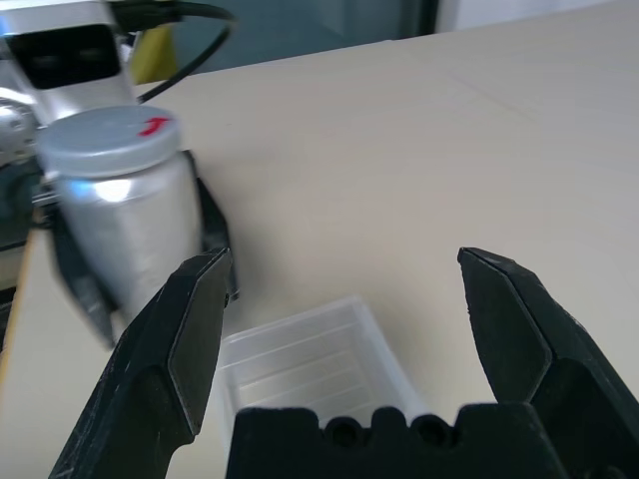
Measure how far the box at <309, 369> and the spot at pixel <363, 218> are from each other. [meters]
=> 0.162 m.
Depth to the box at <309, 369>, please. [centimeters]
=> 25.6 cm.
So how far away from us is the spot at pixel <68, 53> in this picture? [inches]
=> 6.1 in.
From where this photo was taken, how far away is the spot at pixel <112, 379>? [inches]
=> 2.8 in.
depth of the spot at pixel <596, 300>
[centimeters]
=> 28.5 cm.
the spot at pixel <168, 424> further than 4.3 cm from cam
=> Yes.
